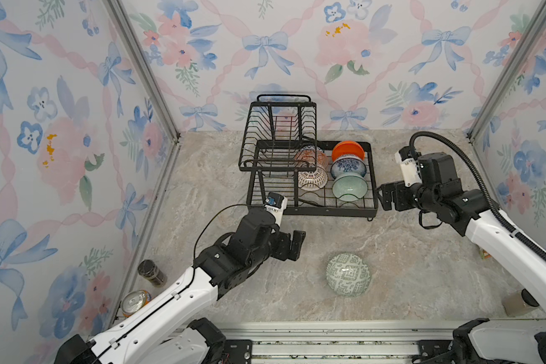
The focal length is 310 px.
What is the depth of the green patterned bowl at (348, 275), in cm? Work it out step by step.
Endpoints: (333, 260), (363, 290)
Actual span ≈ 11.1 cm
Span in the image = √((363 - 333)² + (290 - 260)²) = 42 px
Depth = focal length · actual span / span in the image = 310 · 11.1 / 42 = 81.9 cm
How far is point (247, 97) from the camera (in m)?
1.14
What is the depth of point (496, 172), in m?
1.13
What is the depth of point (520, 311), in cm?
79.0
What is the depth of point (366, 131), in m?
1.24
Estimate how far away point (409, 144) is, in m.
0.69
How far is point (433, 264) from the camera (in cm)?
90.8
